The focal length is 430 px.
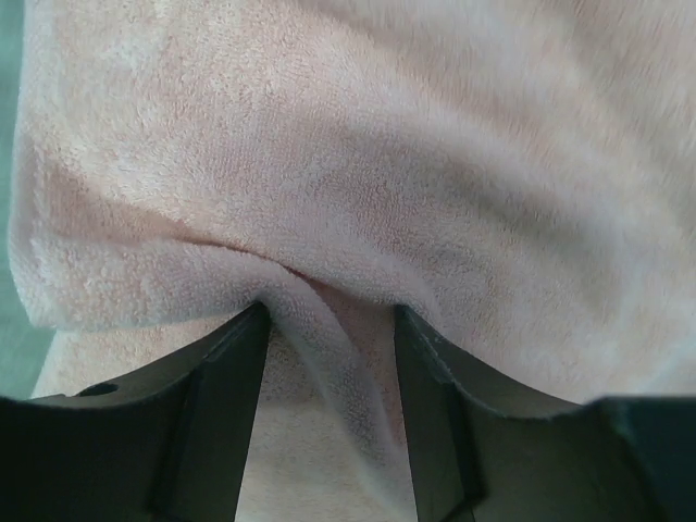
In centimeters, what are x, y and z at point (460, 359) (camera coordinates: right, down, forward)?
(2.6, 2.2, 9.6)

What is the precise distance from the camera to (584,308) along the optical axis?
170 millimetres

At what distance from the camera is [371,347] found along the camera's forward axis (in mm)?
162

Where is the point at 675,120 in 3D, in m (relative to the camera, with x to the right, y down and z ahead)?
(0.118, -0.051, 0.150)

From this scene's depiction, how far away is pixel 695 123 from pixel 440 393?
0.489 ft

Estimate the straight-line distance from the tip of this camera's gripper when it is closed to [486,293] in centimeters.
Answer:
6.0

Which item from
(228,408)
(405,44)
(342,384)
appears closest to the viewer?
(228,408)

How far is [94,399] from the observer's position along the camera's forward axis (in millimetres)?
66

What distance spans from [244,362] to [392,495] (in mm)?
109

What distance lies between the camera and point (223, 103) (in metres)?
0.13

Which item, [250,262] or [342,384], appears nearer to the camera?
[250,262]

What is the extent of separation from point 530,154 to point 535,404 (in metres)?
0.10

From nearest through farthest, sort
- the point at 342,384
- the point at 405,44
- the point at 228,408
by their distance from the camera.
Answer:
the point at 228,408, the point at 405,44, the point at 342,384

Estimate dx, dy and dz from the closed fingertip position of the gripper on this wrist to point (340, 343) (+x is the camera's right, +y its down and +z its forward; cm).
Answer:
(0.4, 1.1, 0.7)

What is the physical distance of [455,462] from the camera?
68 mm

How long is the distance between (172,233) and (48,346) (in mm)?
61

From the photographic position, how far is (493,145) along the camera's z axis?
5.66 inches

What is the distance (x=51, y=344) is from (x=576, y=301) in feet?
0.64

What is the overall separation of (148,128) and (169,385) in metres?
0.08

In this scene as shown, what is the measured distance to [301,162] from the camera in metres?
0.14

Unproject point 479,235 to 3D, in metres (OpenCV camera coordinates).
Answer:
(0.048, -0.010, 0.153)

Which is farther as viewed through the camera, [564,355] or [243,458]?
[564,355]

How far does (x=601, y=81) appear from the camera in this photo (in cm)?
14.4

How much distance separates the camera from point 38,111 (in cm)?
12.0

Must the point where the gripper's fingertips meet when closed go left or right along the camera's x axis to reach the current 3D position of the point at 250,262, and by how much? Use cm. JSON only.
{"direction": "left", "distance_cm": 2.6}

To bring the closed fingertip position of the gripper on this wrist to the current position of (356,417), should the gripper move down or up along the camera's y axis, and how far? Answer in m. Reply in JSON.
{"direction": "down", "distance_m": 0.043}

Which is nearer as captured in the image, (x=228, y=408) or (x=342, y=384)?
(x=228, y=408)
